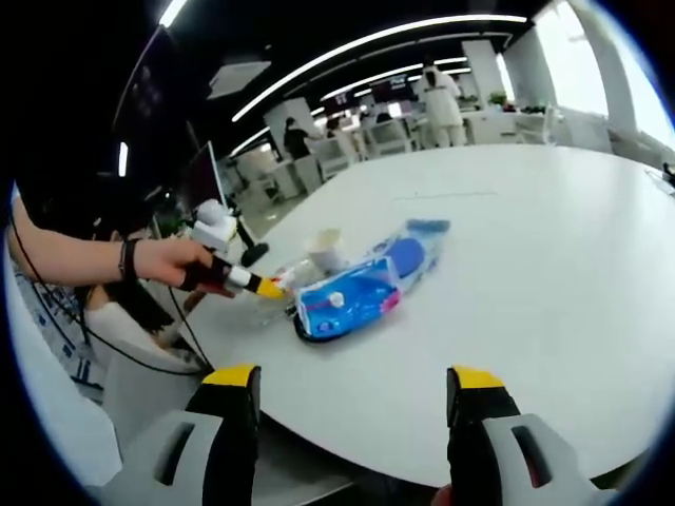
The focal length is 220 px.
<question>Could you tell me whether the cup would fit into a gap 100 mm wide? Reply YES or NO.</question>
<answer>YES</answer>
